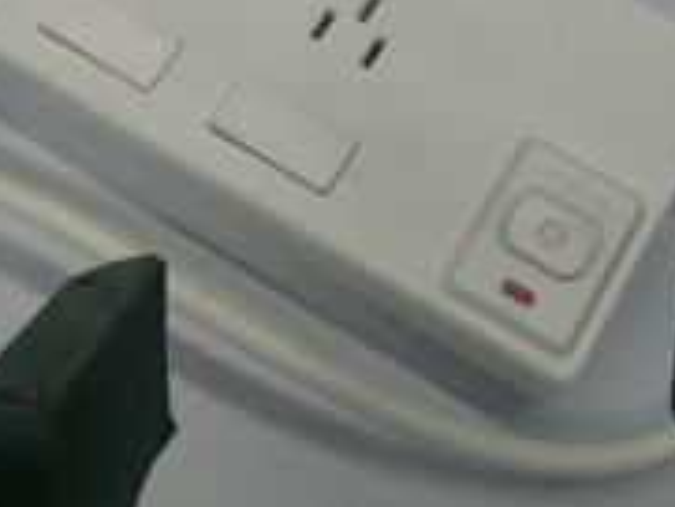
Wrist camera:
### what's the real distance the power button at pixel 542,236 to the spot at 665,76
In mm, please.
about 47mm

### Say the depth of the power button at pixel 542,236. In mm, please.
about 161mm

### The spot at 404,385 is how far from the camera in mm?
about 179mm

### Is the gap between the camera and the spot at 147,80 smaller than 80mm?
no

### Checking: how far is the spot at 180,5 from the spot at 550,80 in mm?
about 81mm

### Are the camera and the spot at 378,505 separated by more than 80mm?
yes

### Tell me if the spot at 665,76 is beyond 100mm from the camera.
yes

